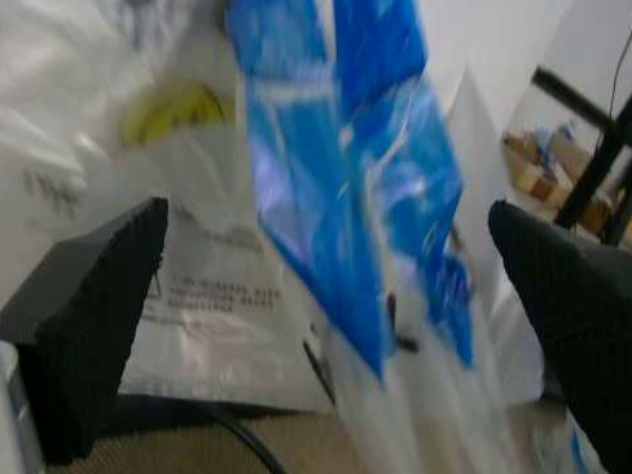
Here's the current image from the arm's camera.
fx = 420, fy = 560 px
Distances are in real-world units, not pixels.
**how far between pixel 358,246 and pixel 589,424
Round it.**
10 cm

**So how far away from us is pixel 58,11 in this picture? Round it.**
27 cm

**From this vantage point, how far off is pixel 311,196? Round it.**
18 cm

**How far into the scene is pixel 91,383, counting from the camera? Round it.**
8 cm

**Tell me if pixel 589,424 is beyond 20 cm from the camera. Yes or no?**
No

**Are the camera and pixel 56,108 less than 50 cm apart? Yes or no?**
Yes

